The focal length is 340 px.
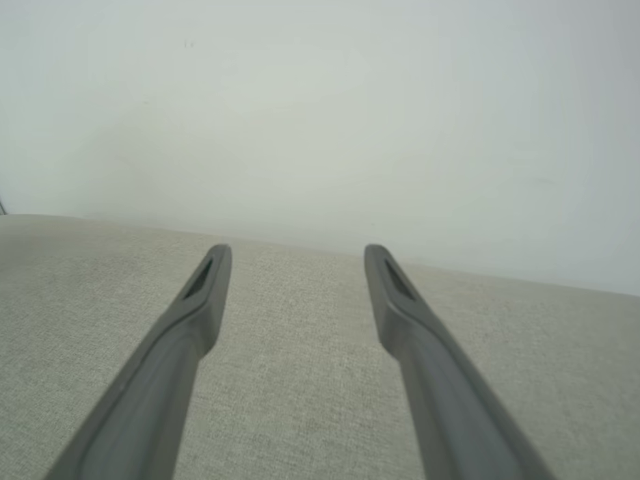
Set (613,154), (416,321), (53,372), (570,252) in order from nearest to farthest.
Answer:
(416,321) < (53,372) < (613,154) < (570,252)

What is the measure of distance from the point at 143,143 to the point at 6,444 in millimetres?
539

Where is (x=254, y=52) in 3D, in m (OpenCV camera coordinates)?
(-0.099, -0.285, 0.493)

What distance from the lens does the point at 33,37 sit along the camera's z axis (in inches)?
21.97

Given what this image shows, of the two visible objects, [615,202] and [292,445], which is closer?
[292,445]

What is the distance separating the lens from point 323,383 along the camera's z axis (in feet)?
0.824

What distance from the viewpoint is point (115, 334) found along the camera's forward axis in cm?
28.3

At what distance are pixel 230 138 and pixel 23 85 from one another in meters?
0.471

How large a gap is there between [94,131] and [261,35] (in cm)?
39.7

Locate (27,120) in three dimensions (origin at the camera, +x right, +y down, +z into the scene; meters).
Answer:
(-0.628, -0.257, 0.648)

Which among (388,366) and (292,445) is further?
(388,366)

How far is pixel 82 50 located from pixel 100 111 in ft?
0.346

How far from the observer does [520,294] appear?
1.221ft

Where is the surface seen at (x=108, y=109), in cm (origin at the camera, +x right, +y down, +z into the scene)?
(-40.0, -24.8, 59.3)

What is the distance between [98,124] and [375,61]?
1.744ft

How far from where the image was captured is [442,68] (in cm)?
45.5

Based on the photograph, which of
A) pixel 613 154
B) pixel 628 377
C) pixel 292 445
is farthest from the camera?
pixel 613 154

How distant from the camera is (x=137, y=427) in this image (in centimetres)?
5.5

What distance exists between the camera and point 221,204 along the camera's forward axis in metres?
0.630

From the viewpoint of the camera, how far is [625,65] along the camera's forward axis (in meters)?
0.412

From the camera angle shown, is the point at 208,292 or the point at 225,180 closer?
the point at 208,292

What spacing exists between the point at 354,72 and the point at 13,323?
504 millimetres

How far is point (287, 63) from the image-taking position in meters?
0.490
